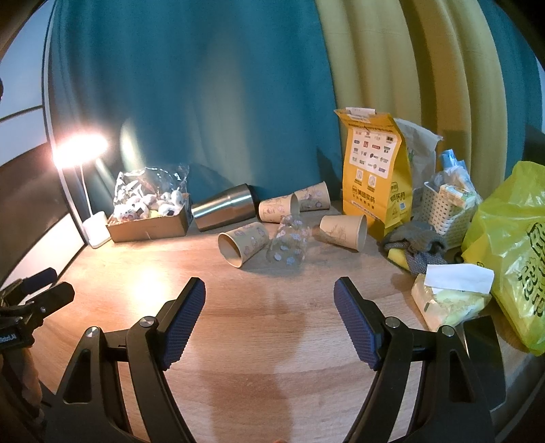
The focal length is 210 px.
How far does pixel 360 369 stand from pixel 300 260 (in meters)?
0.228

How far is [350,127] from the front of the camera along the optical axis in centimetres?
38.9

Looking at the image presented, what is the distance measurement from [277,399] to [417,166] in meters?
0.474

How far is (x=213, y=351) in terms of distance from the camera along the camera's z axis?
9.52 inches

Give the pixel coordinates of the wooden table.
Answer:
[238,340]

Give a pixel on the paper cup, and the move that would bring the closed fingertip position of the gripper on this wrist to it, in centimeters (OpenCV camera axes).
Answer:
[243, 243], offset (-4.9, -0.1, 23.8)

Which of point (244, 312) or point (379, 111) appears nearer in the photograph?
point (244, 312)

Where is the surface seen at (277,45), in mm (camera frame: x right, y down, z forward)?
(16, -420, 365)

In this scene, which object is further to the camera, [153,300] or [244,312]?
[153,300]

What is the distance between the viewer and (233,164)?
0.540m

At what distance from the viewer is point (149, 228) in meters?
0.481

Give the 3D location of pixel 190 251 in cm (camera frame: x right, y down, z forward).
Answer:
(-18.0, 6.3, 44.7)

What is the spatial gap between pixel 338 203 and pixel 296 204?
0.144 metres

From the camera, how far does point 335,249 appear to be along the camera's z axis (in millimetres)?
399

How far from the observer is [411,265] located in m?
0.287

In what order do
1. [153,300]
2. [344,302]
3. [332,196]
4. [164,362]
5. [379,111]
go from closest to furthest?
[164,362] < [344,302] < [153,300] < [379,111] < [332,196]

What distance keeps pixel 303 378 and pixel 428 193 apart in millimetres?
397

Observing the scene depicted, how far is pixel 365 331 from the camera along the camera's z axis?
71 millimetres

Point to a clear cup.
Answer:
(288,243)

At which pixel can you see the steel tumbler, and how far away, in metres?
(222, 211), 0.496 metres

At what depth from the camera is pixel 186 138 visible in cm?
48.8
